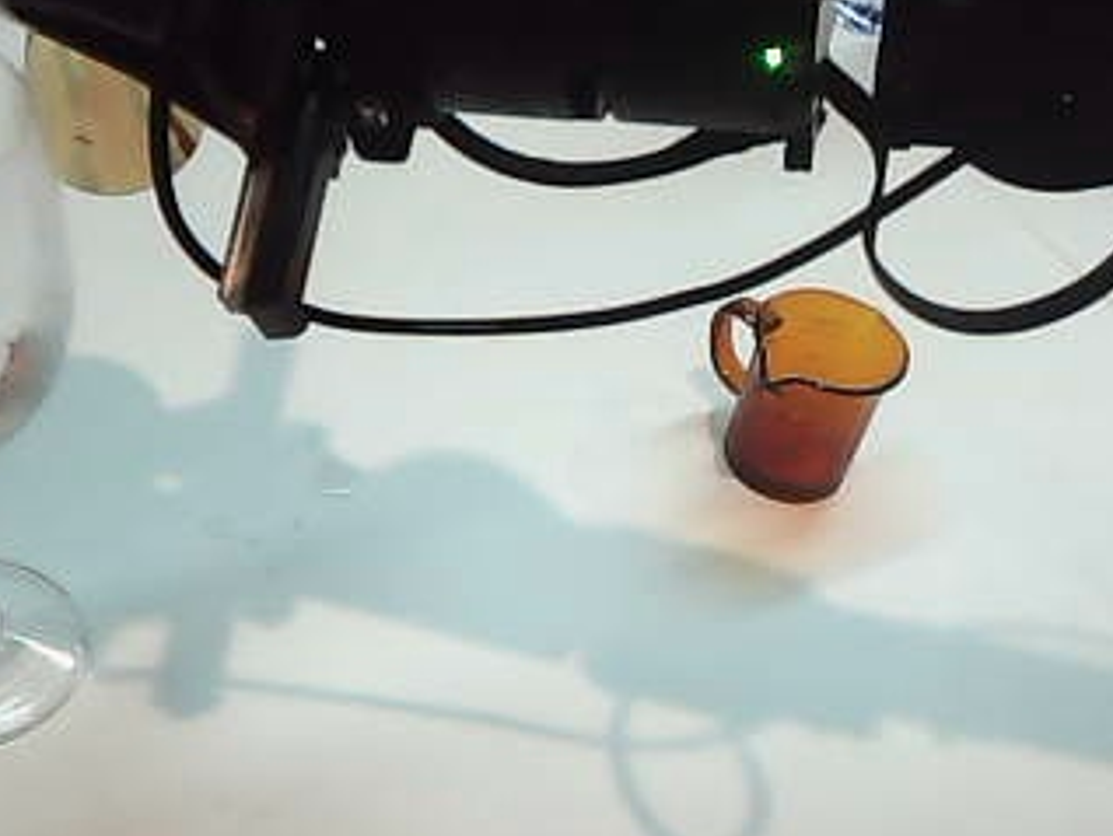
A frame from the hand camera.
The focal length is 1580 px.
Question: How wide should I open the fingers to get around the amber cup at column 817, row 372?
Answer: Roughly 60 mm.

Question: How far away from the viewer does the amber cup at column 817, row 372 sit?
Answer: Roughly 576 mm.

